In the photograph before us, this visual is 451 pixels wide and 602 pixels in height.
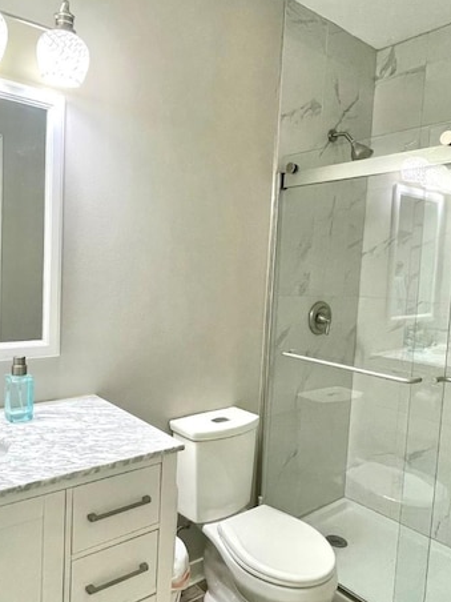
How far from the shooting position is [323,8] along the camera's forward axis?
2104mm

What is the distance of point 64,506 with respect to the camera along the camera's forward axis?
0.98 m

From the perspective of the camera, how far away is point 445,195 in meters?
1.99

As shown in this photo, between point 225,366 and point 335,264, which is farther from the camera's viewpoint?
point 335,264

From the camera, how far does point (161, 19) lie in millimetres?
1629

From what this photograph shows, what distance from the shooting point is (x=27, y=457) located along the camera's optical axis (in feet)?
3.37

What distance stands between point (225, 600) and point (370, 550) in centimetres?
79

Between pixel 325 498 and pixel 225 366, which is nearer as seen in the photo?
pixel 225 366

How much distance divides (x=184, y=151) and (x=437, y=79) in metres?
1.39

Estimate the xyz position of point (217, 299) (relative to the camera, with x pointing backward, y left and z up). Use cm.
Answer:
(-190, 4, 1)

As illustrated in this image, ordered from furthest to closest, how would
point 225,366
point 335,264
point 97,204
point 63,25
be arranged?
point 335,264
point 225,366
point 97,204
point 63,25

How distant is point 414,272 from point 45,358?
1628mm

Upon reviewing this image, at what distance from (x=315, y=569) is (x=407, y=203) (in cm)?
154

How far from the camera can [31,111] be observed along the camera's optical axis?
1.36 metres

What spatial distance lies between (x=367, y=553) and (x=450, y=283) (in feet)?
4.21

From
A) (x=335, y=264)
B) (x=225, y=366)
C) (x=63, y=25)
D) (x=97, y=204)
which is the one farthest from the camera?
(x=335, y=264)

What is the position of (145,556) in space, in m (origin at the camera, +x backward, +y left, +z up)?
(-1.14, 0.21, -0.65)

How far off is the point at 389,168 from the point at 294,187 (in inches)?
15.8

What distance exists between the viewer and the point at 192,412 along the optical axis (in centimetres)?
186

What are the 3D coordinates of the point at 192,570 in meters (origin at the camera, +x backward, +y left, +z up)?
(-1.93, 0.15, -1.16)

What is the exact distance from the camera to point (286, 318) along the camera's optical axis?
2.19 meters

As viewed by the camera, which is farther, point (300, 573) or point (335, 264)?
point (335, 264)

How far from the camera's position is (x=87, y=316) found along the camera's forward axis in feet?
4.99
